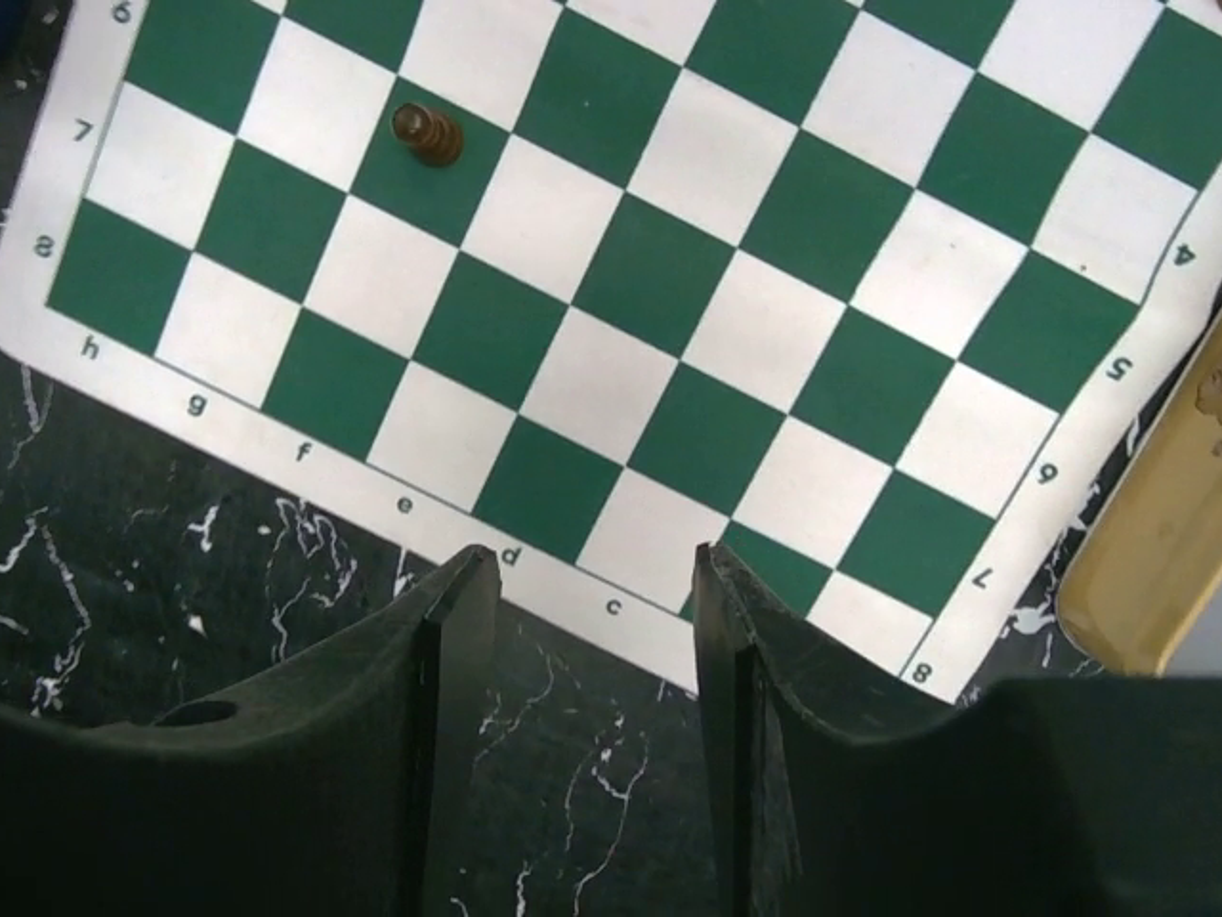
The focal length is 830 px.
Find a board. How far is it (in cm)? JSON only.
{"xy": [776, 310], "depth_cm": 24.7}
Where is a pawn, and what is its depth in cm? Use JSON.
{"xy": [432, 134], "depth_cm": 22.4}
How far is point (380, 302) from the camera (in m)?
0.25
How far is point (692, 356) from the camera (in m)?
0.25
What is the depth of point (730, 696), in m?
0.09
